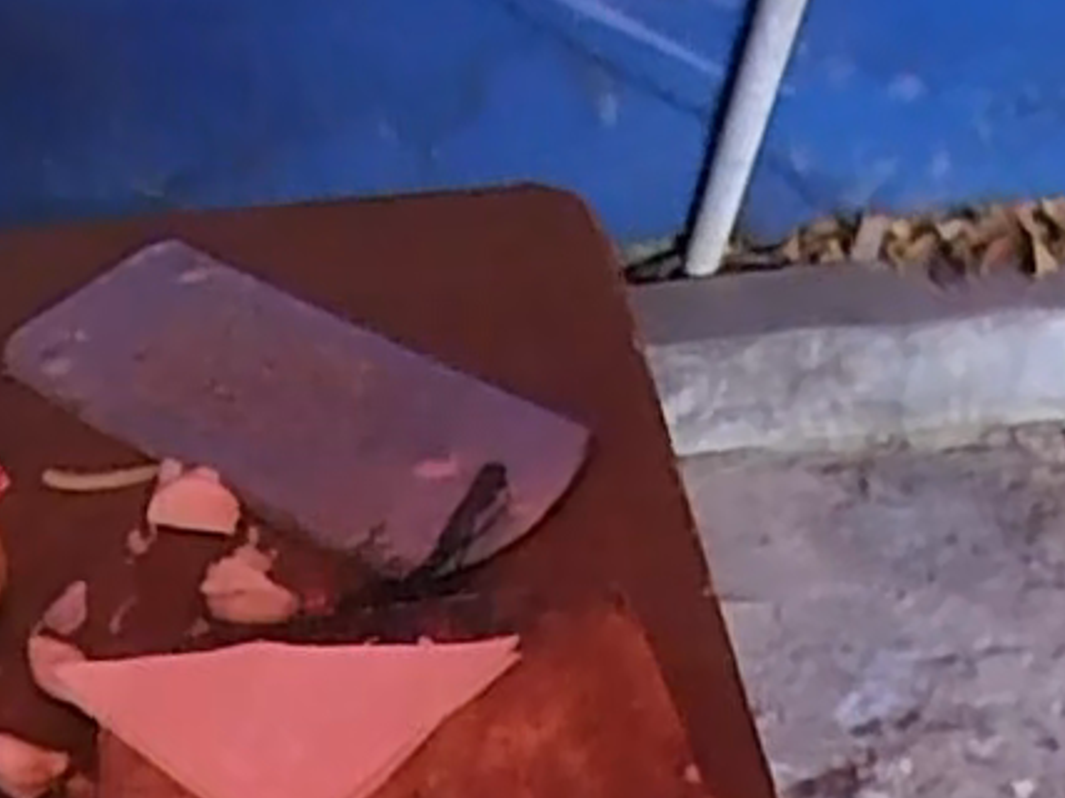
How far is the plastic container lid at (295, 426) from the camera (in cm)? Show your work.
Endpoints: (55, 304), (538, 525)
Actual size ≈ 20.2 cm
Apparent size = √((538 - 55)² + (525 - 304)²) = 531 px
Focal length ≈ 1580 px
Distance from the camera = focal length × actual size / apparent size = 1580 × 20.2 / 531 = 60.1 cm
